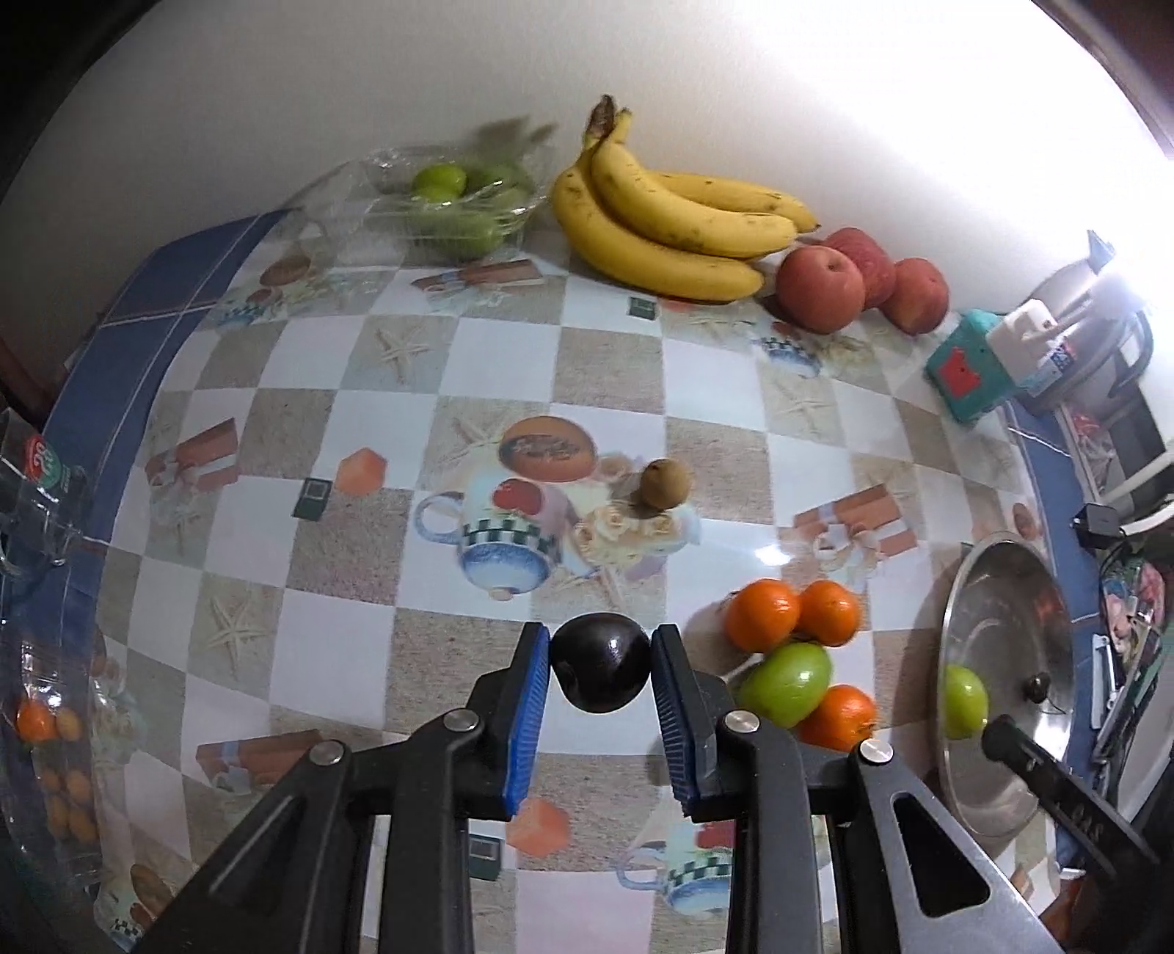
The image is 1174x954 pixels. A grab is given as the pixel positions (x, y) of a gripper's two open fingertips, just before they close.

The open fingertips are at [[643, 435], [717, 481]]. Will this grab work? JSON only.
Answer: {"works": false, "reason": "misses"}

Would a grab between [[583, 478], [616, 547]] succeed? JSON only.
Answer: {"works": false, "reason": "misses"}

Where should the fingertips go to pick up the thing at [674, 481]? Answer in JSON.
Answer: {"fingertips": [[622, 465], [699, 514]]}

